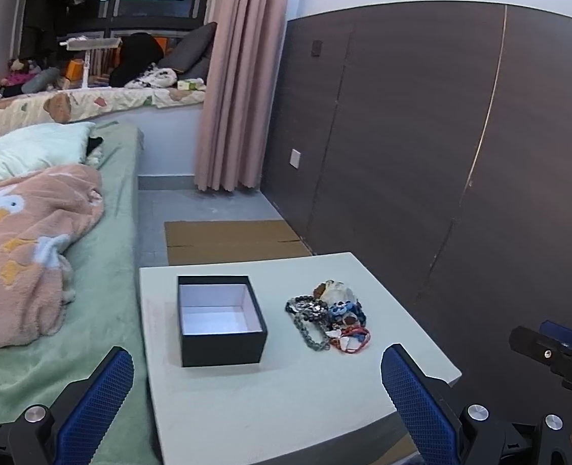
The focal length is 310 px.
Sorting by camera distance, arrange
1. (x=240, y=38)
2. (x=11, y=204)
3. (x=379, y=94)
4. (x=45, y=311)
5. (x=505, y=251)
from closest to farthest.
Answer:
(x=45, y=311) < (x=11, y=204) < (x=505, y=251) < (x=379, y=94) < (x=240, y=38)

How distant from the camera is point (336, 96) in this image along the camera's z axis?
1.328m

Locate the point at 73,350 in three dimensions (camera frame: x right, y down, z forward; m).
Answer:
(-0.277, 0.151, 0.317)

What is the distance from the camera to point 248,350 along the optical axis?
0.368 m

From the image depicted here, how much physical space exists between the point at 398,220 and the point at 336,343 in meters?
0.702

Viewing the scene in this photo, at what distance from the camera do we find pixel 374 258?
1.145m

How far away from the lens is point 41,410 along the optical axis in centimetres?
5.5

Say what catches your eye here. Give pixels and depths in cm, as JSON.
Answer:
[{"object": "white low table", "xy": [280, 408], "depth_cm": 32.9}]

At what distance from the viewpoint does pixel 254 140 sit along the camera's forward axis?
6.234 ft

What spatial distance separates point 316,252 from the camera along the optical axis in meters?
1.526

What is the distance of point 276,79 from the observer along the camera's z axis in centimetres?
184.0

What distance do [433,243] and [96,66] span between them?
2.560m

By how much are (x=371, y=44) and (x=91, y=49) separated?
1.571 metres

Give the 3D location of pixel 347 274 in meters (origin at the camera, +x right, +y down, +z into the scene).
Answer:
(0.126, 0.083, 0.619)

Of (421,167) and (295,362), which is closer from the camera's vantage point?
(295,362)

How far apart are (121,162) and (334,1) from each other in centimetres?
135.6

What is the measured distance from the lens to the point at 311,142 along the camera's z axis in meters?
1.550

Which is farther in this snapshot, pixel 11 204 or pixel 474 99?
pixel 474 99
